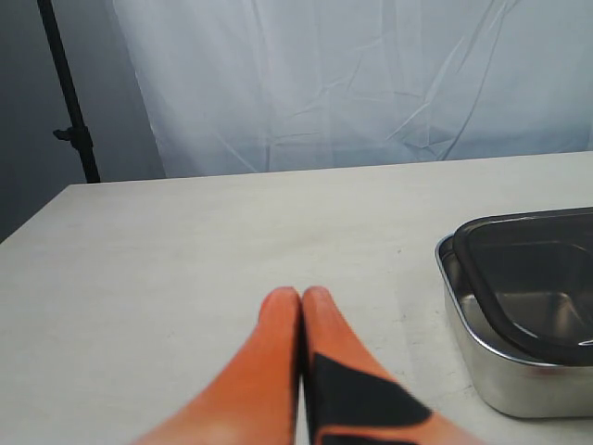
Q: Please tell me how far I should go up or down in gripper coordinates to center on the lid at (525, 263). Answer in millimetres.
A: down: 119 mm
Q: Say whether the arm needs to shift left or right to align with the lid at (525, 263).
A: right
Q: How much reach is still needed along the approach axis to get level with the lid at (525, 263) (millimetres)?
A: 256 mm
